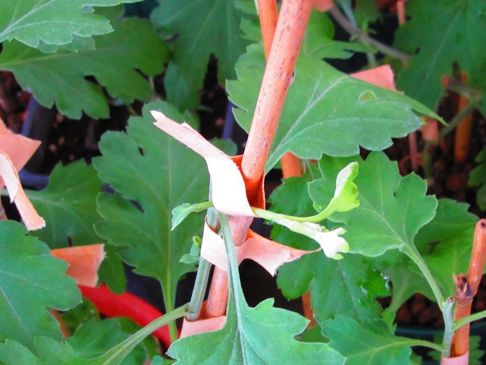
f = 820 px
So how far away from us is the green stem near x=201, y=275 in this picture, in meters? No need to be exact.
About 0.28 m.
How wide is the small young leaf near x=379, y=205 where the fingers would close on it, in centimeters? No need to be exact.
About 4 cm.
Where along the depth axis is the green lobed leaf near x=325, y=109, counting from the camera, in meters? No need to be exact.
About 0.31 m.
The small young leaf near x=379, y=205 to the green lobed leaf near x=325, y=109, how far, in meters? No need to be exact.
About 0.04 m.
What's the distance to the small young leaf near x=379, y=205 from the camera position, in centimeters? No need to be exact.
About 31 cm.
